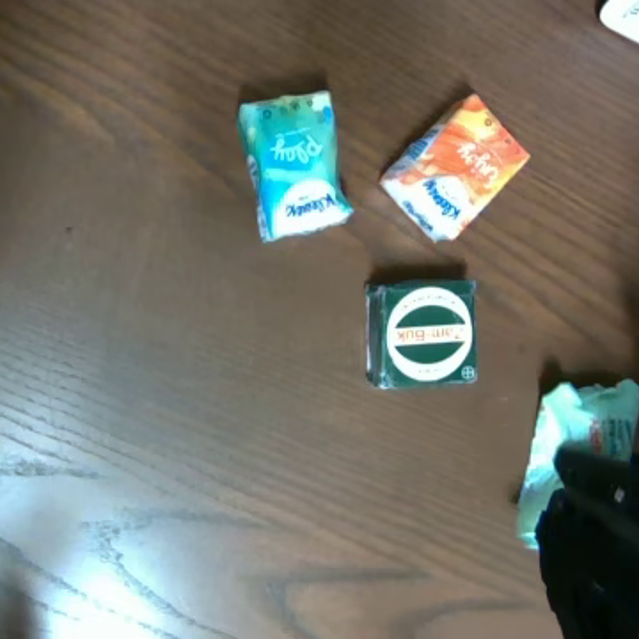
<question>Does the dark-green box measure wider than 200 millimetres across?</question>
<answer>No.</answer>
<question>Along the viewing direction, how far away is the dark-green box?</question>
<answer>340 millimetres.</answer>
